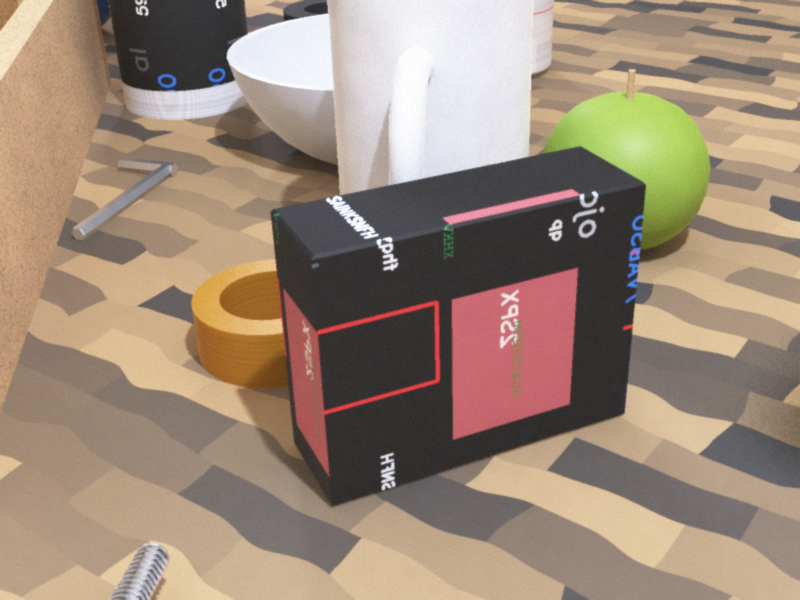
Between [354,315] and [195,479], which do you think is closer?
[354,315]

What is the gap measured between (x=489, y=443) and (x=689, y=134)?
0.483 ft

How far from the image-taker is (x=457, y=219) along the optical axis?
241 mm

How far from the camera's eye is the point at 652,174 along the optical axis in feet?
1.141

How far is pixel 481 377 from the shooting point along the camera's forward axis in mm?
264

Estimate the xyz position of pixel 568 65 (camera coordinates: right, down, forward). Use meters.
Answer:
(0.097, -0.135, 0.590)

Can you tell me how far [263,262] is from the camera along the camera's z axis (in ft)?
1.124

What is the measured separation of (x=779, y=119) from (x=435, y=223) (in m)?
0.324

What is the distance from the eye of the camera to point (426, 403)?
0.852 feet

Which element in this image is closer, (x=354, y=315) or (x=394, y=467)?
(x=354, y=315)

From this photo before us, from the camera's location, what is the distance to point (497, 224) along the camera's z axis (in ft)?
0.801

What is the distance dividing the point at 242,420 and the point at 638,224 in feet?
0.410

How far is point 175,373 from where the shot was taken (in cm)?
32.0

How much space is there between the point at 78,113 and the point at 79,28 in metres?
0.053

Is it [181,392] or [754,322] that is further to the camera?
[754,322]

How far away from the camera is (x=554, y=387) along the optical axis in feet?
0.906

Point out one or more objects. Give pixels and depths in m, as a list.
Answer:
- box [456, 315]: 0.251 m

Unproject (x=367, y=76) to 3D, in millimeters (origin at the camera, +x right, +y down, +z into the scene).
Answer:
(-10, -70, 318)
